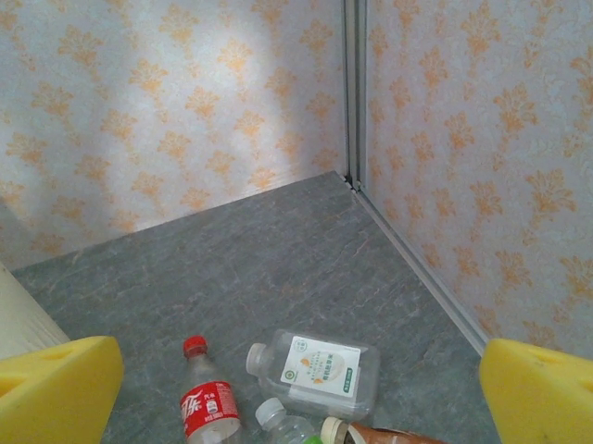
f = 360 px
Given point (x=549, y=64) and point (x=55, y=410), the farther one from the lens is point (x=549, y=64).
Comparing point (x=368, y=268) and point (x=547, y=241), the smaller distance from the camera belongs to point (x=547, y=241).
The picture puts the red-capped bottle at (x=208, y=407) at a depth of 40.4 centimeters.
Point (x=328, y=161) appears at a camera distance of 79.0 centimeters.
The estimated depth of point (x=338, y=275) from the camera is 59.6 centimeters.
